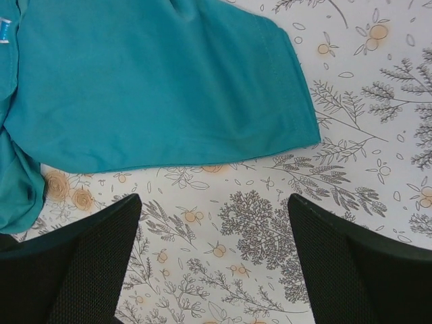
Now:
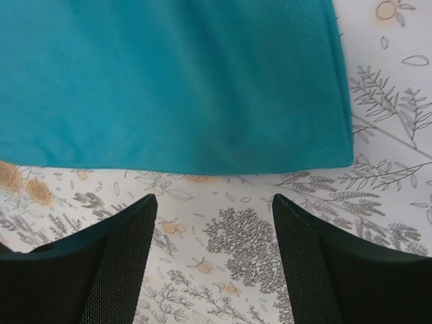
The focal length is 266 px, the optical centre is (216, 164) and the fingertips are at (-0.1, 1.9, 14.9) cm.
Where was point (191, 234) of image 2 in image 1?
[208, 220]
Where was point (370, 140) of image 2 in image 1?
[330, 127]
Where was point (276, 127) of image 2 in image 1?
[267, 123]
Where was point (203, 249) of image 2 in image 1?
[218, 232]
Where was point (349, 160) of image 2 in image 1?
[317, 140]
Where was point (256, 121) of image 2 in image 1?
[253, 119]
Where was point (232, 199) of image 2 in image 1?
[239, 183]
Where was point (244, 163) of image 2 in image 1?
[247, 150]
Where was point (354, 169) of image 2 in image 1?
[323, 148]
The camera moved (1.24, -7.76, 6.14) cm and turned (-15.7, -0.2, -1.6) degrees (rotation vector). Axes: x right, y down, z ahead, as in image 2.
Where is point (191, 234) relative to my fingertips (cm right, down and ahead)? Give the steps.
Same point in image 1: (208, 220)
Lens distortion: small
Corrected for the turn = (208, 220) rotated by (15.7, 0.2, 1.6) degrees = (209, 146)
Shift in y = 146 − 234 = -88 px
Pixels from centre = 146 − 164 = -18 px
Depth = (focal length × move down − pixels from centre × move ahead) ÷ shift = (266 × (-7.76) − (-18) × 6.14) ÷ (-88) = (-2064.16 − (-110.52)) ÷ (-88) = -1953.64 ÷ (-88) = 22.2 cm
Right of the camera = (x − centre x) × depth ÷ focal length = (191 − 216) × 22.2 ÷ 266 = -2.1 cm
Down from the camera = (y − centre y) × depth ÷ focal length = (234 − 164) × 22.2 ÷ 266 = 5.8 cm
Offset = (right, down, depth) − fingertips = (-2.1, 5.8, 22.2) − (-0.1, 1.9, 14.9) = (-2.0, 3.9, 7.3) cm
Between the fingers? no
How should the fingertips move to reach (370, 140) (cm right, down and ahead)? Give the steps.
Same point in image 1: (330, 127)
Lens distortion: small
Corrected for the turn = (330, 127) rotated by (15.7, 0.2, 1.6) degrees = (342, 51)
Shift in y = 51 − 140 = -89 px
Pixels from centre = 51 − 164 = -113 px
Depth = (focal length × move down − pixels from centre × move ahead) ÷ shift = (266 × (-7.76) − (-113) × 6.14) ÷ (-89) = (-2064.16 − (-693.82)) ÷ (-89) = -1370.34 ÷ (-89) = 15.4 cm
Right of the camera ≈ 9.1 cm
Down from the camera ≈ -1.4 cm
Offset = (right, down, depth) − fingertips = (9.1, -1.4, 15.4) − (-0.1, 1.9, 14.9) = (9.2, -3.3, 0.5) cm
Between the fingers? no
